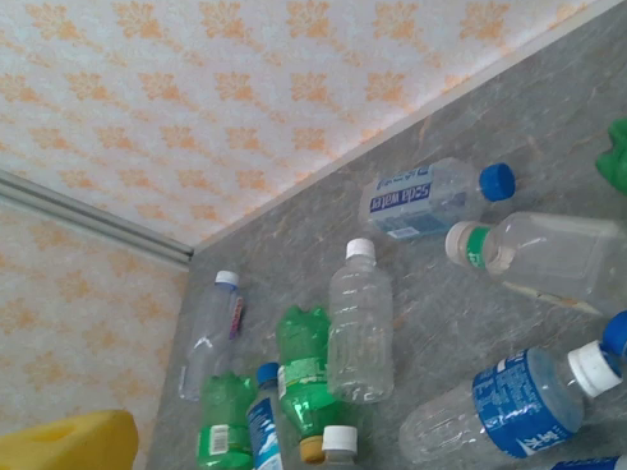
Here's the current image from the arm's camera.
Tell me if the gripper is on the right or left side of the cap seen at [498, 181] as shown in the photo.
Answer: Left.
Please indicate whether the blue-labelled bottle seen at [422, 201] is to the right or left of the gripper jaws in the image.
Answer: Right.
